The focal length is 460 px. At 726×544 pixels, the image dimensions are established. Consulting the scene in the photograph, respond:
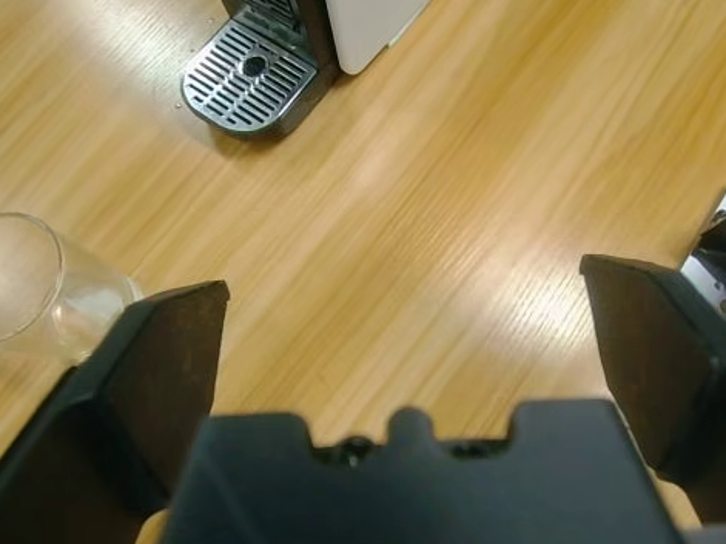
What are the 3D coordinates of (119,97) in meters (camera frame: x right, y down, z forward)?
(-0.188, -0.134, 0.385)

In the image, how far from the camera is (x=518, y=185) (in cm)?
32.9

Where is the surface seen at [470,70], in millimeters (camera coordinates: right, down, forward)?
(84, -155, 364)

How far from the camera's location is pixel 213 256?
0.34m

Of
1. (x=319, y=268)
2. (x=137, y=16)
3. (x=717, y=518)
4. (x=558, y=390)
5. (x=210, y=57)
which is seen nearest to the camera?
(x=717, y=518)

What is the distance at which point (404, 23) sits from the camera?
37.6cm

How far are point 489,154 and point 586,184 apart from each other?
0.07 meters

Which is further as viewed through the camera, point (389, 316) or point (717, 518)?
point (389, 316)

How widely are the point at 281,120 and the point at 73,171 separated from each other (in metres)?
0.17

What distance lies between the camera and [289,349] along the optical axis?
30.8cm

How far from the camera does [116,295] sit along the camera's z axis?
0.988 feet

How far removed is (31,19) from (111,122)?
13.6 cm

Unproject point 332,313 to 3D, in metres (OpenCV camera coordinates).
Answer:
(-0.021, 0.029, 0.313)

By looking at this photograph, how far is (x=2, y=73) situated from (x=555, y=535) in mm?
512

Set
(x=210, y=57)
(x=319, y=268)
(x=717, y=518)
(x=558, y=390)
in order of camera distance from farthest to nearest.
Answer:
(x=210, y=57), (x=319, y=268), (x=558, y=390), (x=717, y=518)

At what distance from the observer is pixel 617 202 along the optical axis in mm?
318

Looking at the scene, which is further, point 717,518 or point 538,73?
point 538,73

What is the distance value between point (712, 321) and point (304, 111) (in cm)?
32.4

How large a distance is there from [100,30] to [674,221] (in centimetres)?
47.0

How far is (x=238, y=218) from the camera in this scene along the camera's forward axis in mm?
343

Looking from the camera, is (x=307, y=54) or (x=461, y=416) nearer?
(x=461, y=416)

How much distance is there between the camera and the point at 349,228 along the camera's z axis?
332 millimetres

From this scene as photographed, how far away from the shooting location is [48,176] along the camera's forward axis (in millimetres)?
368
